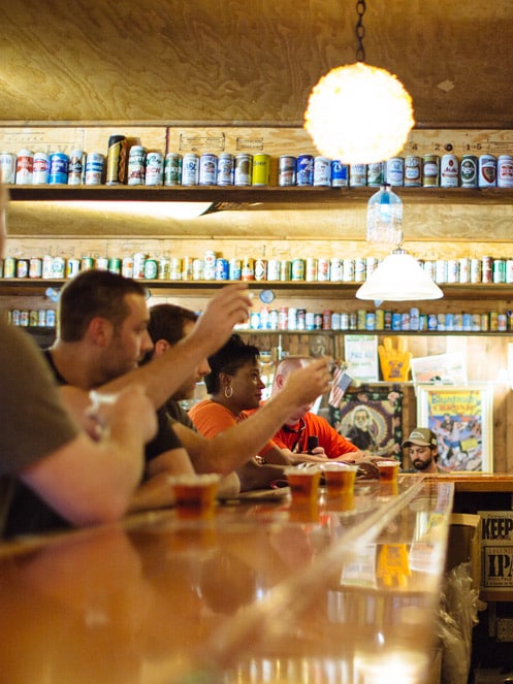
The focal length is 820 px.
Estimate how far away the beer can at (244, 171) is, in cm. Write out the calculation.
Edge pixels: (244, 152), (242, 186)
Physical size ≈ 19.4 cm
Size in the image = √((244 - 242)² + (186 - 152)²) = 34 px
Depth = focal length × physical size / size in the image = 820 × 19.4 / 34 = 467.9 cm
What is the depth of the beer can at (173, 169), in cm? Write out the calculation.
Edge pixels: (173, 152), (172, 186)
Physical size ≈ 19.3 cm
Size in the image = √((173 - 172)² + (186 - 152)²) = 34 px
Depth = focal length × physical size / size in the image = 820 × 19.3 / 34 = 465.5 cm
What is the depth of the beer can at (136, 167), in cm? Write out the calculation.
Edge pixels: (137, 144), (135, 185)
Physical size ≈ 23.8 cm
Size in the image = √((137 - 135)² + (185 - 144)²) = 41 px
Depth = focal length × physical size / size in the image = 820 × 23.8 / 41 = 476.0 cm
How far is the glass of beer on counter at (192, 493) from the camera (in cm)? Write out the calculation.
Edge pixels: (171, 484), (219, 484)
Physical size ≈ 10.3 cm
Size in the image = 219 - 171 = 48 px
Depth = focal length × physical size / size in the image = 820 × 10.3 / 48 = 176.0 cm
